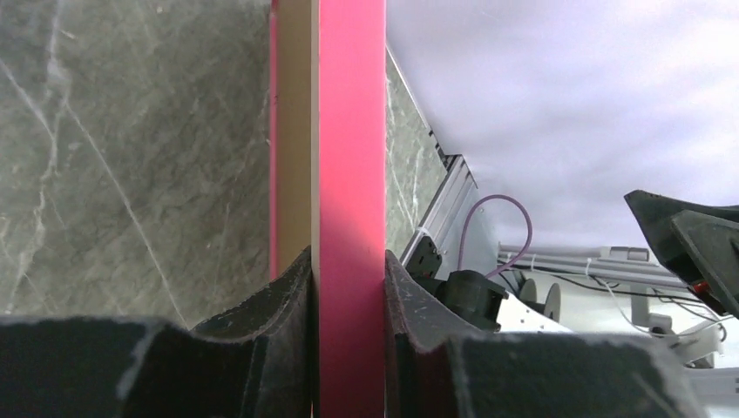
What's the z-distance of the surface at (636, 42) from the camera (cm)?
45 cm
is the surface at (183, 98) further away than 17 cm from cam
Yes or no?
yes
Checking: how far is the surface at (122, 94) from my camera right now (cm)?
31 cm
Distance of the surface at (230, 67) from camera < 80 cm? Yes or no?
yes
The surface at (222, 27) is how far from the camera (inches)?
15 in
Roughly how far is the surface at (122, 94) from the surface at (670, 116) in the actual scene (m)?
0.64 m
